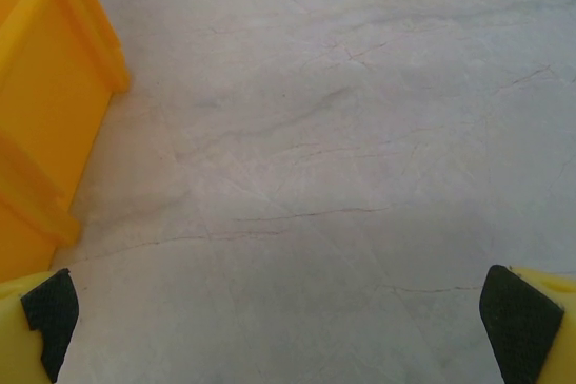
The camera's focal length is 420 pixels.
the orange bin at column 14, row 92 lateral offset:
0.09 meters to the left.
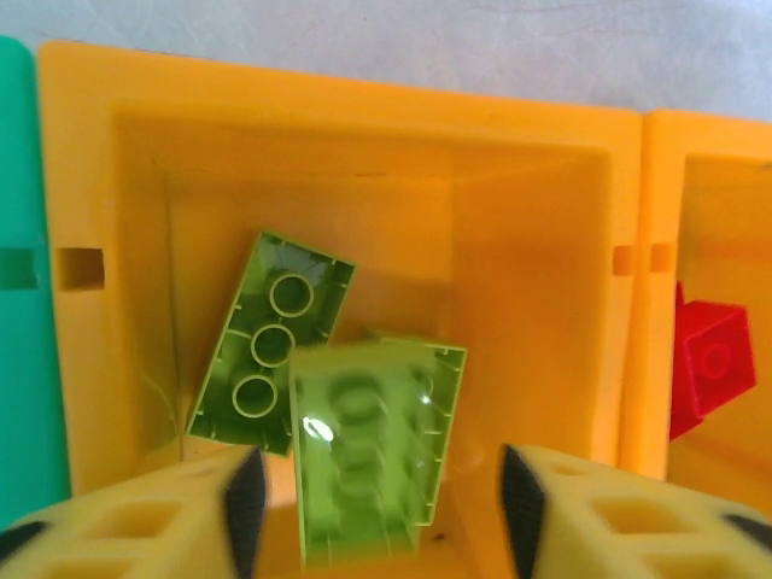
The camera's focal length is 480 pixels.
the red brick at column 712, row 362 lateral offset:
0.12 meters to the right.
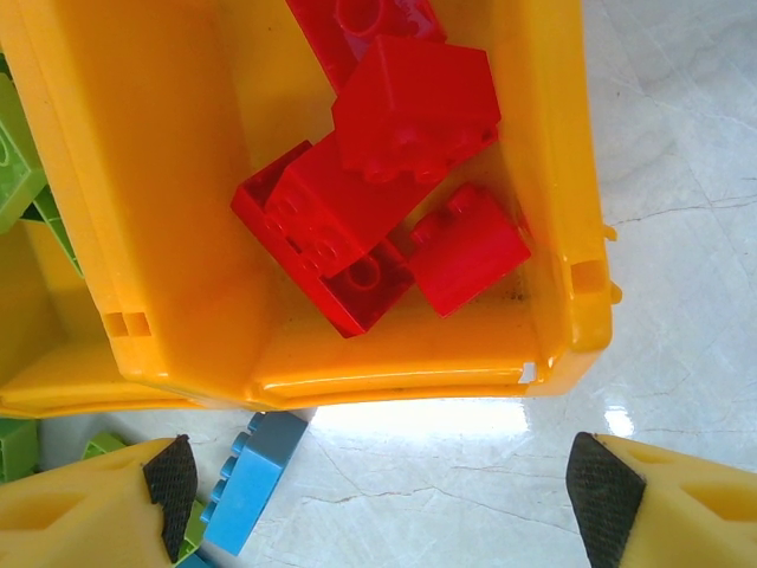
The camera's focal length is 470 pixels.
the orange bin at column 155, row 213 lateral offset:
0.06 meters to the left.
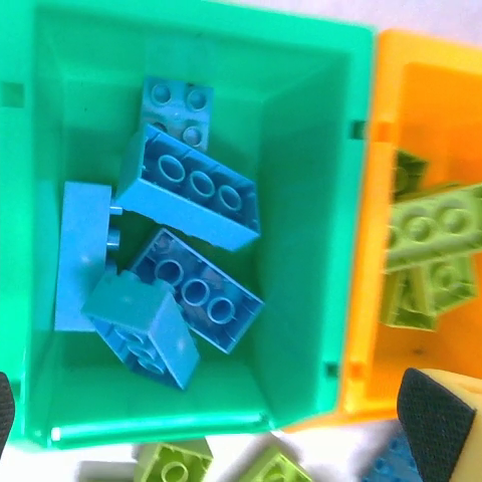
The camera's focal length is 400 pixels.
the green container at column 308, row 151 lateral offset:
0.04 meters to the right.
